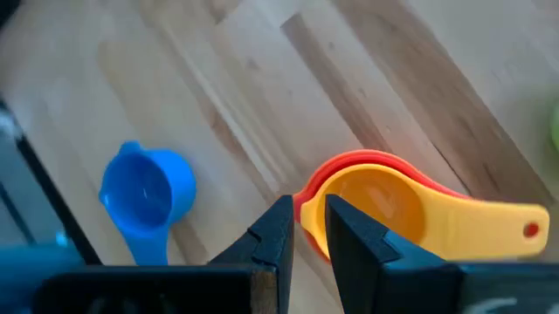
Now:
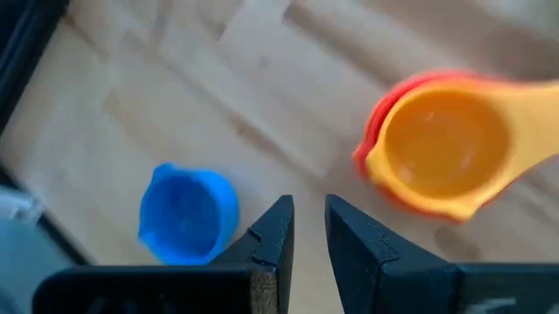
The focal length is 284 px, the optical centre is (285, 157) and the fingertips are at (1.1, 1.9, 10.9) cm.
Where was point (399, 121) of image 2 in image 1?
[343, 181]
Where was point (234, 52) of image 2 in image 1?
[227, 45]
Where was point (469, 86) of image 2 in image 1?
[409, 176]
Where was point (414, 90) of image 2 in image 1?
[365, 164]
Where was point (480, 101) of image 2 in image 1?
[414, 192]
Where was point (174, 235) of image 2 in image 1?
[130, 202]
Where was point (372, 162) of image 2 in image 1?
[304, 211]
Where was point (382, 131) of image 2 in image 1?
[323, 186]
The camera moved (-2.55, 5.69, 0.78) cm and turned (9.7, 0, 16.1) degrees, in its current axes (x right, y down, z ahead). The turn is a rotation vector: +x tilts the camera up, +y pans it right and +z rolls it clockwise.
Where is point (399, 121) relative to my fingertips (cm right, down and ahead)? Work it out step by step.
Match in image 1: (343, 181)
Lens distortion: small
Without the rotation = (343, 181) rotated by (-9.7, 0, -16.1) degrees = (356, 212)
Parallax in y = 212 − 121 = 91 px
Pixels from centre = 212 − 157 = 55 px
Depth = (focal length × move down − pixels from centre × move ahead) ÷ parallax = (284 × 5.69 − 55 × 0.78) ÷ 91 = (1615.96 − 42.9) ÷ 91 = 1573.06 ÷ 91 = 17.3 cm
Right of the camera = (x − centre x) × depth ÷ focal length = (399 − 285) × 17.3 ÷ 284 = 6.9 cm
Down from the camera = (y − centre y) × depth ÷ focal length = (121 − 157) × 17.3 ÷ 284 = -2.2 cm
From the fingertips = (right, down, depth) − fingertips = (6.9, -2.2, 17.3) − (1.1, 1.9, 10.9) = (5.8, -4.1, 6.4) cm
Between the fingers? no
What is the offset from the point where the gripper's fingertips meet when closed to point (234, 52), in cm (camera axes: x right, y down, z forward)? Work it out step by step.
Match in image 1: (227, 45)
Lens distortion: small
Without the rotation = (227, 45) rotated by (-9.7, 0, -16.1) degrees = (209, 116)
Parallax in y = 116 − 52 = 64 px
Pixels from centre = 116 − 157 = -41 px
Depth = (focal length × move down − pixels from centre × move ahead) ÷ parallax = (284 × 5.69 − (-41) × 0.78) ÷ 64 = (1615.96 − (-31.98)) ÷ 64 = 1647.94 ÷ 64 = 25.7 cm
Right of the camera = (x − centre x) × depth ÷ focal length = (234 − 285) × 25.7 ÷ 284 = -4.6 cm
Down from the camera = (y − centre y) × depth ÷ focal length = (52 − 157) × 25.7 ÷ 284 = -9.5 cm
From the fingertips = (right, down, depth) − fingertips = (-4.6, -9.5, 25.7) − (1.1, 1.9, 10.9) = (-5.7, -11.4, 14.8) cm
Between the fingers? no
